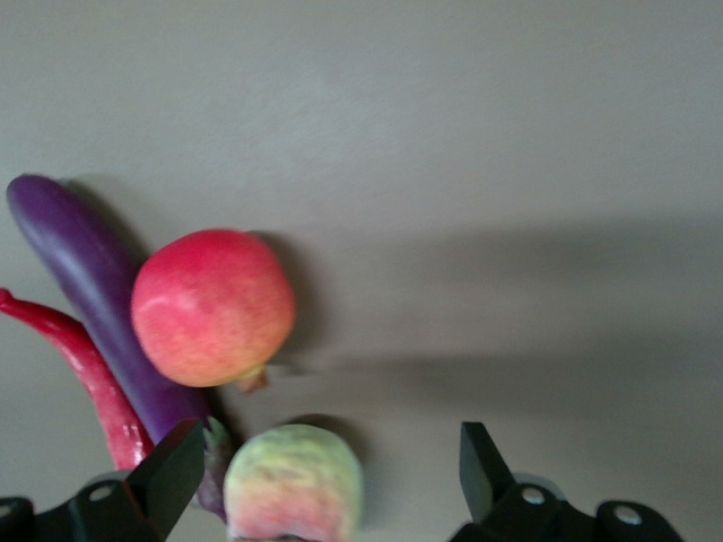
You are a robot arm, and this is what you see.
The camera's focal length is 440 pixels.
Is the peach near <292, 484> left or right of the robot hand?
left

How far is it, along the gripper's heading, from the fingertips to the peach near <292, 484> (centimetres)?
4.8

